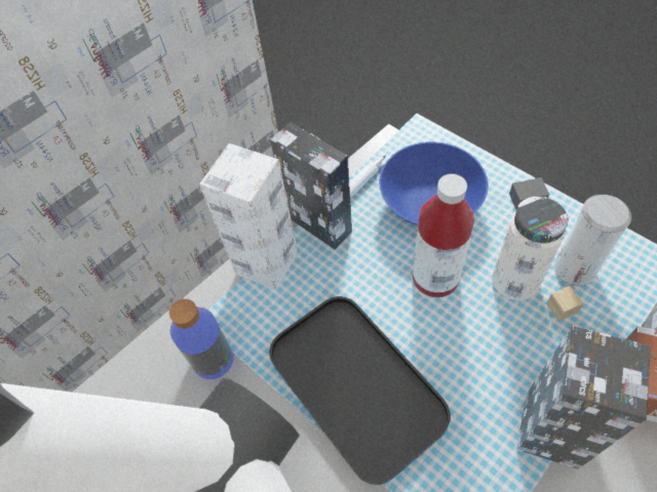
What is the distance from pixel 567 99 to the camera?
2003 mm

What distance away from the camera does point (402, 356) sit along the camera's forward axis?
71.7cm

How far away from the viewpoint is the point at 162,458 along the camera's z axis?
0.452 metres

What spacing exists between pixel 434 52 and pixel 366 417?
1.786 meters

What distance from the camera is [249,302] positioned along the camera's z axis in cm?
78.5

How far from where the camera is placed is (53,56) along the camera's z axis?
0.813 meters

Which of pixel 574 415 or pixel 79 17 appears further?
pixel 79 17

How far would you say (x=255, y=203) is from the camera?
2.089ft

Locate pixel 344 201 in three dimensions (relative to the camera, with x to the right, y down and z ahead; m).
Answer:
(0.021, -0.058, 0.758)

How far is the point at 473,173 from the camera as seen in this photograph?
83.9cm

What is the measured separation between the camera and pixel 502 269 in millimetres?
724

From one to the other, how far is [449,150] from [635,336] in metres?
0.355

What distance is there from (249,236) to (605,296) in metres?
0.462

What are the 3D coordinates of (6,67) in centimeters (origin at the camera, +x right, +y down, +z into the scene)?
(-42.6, -23.7, 77.3)

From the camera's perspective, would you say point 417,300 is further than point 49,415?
Yes

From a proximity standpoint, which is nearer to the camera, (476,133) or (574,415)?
(574,415)

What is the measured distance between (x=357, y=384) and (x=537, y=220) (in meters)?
0.285

